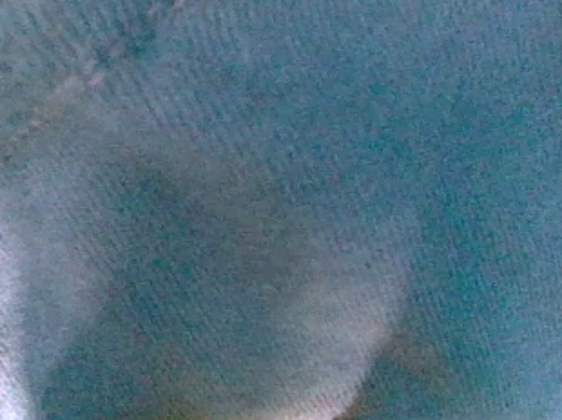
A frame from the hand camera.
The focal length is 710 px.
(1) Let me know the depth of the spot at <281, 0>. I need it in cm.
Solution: About 6.6 centimeters.
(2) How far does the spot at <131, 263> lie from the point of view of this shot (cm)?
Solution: About 7.7 centimeters.
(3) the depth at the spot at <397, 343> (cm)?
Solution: About 8.7 centimeters.
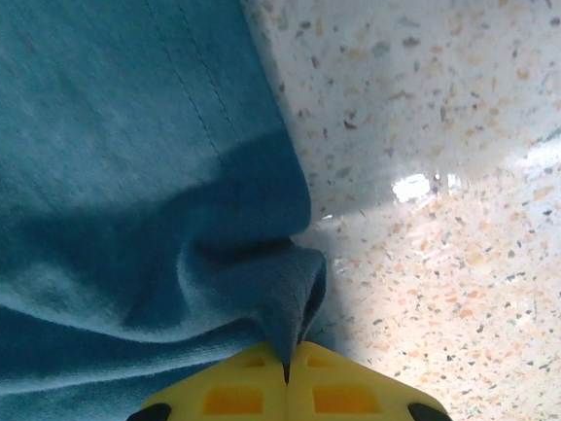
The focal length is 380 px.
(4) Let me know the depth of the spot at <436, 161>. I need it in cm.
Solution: About 9.9 centimeters.
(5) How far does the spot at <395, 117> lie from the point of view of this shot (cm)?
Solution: About 9.3 centimeters.
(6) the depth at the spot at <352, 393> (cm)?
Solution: About 7.0 centimeters.
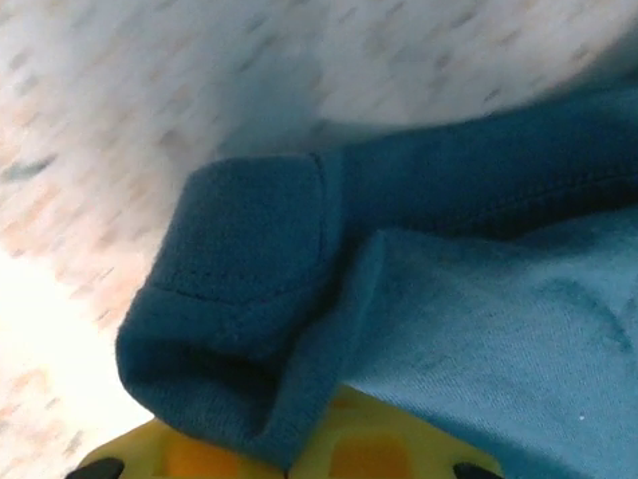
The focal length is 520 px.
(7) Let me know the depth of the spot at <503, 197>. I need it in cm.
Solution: About 10.3 centimeters.
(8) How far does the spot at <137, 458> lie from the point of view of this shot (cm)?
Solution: About 6.4 centimeters.
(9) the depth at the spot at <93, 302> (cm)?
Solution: About 9.8 centimeters.
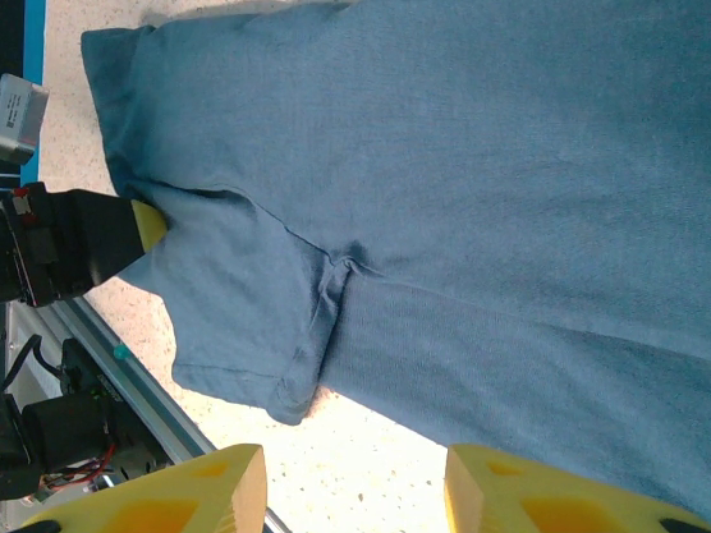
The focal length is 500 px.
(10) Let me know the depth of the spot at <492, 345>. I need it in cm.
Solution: About 20.9 centimeters.
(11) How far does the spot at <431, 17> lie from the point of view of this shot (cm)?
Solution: About 21.5 centimeters.
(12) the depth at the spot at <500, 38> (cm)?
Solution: About 19.7 centimeters.
